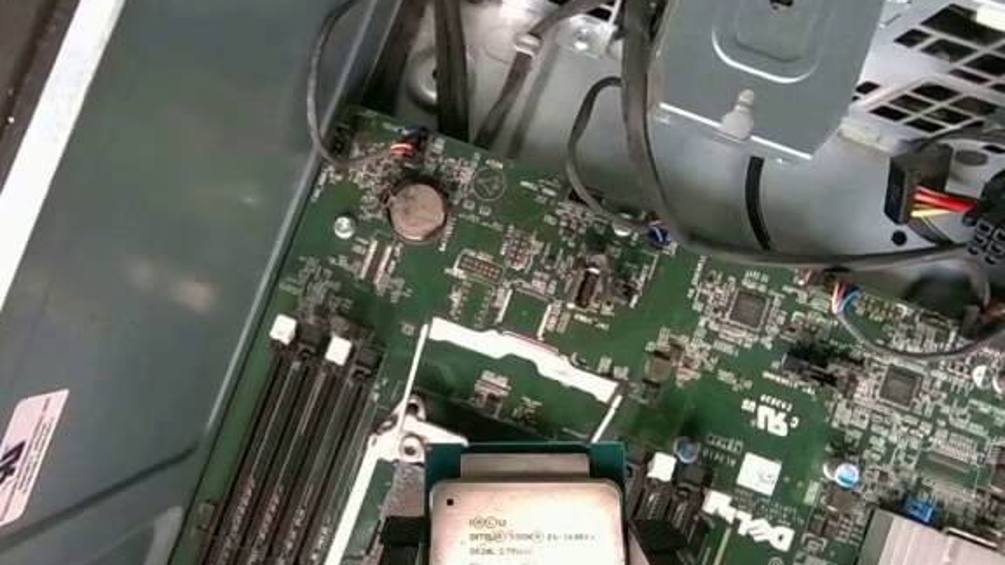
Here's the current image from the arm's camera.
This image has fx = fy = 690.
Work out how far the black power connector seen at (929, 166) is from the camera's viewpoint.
20.4 cm
